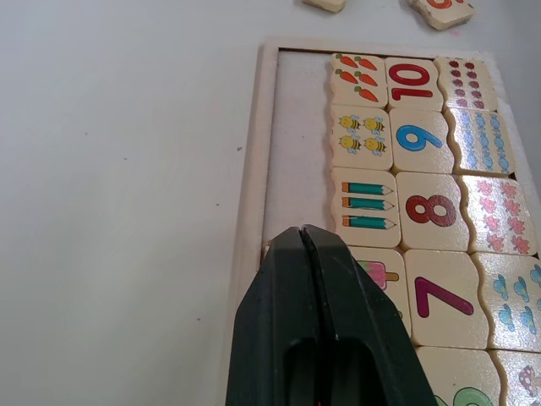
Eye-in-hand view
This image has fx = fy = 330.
After rotating the image 180 degrees, would the yellow tile at (421, 150) be shown higher than the number tile at (462, 376)?
A. no
B. yes
=> A.
If the image is revealed gradually from the bottom up, which of the yellow tile at (421, 150) or the number tile at (462, 376) appears first?
A. the number tile
B. the yellow tile
=> A.
If a hook dragged the number tile at (462, 376) horizontally until it lined up with the picture's centre, would it move left or right?
A. right
B. left
=> B.
